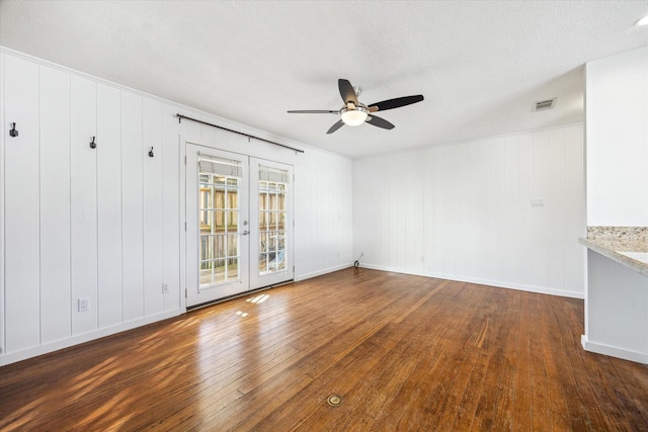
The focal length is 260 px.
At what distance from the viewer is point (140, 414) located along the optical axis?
5.40ft

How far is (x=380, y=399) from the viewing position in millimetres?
1785

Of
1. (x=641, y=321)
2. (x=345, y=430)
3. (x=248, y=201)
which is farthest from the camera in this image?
(x=248, y=201)

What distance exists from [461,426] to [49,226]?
367 cm

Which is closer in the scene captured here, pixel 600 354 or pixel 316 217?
pixel 600 354

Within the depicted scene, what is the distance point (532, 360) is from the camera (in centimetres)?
225

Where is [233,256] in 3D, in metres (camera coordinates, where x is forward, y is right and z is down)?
(3.95, -1.37, 0.61)

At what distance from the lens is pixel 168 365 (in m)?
2.18

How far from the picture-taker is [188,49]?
2201mm

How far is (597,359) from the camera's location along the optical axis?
2268 mm

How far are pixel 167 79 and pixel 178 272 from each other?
2.24 meters

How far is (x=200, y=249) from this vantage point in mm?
3564

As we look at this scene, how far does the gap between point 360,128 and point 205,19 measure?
9.14 feet

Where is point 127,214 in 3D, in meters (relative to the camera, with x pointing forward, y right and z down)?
(2.91, -2.19, -0.01)

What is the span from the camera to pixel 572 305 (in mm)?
3645

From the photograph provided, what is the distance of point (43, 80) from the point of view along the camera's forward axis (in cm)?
242

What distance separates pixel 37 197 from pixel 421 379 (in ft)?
12.0

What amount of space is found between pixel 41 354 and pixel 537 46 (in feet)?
16.6

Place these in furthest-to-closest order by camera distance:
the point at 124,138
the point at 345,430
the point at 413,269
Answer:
the point at 413,269 → the point at 124,138 → the point at 345,430

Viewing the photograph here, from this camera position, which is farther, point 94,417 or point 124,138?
point 124,138

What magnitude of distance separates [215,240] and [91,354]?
1.73 m

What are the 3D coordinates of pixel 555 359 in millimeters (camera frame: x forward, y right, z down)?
(2266, 2006, 1246)
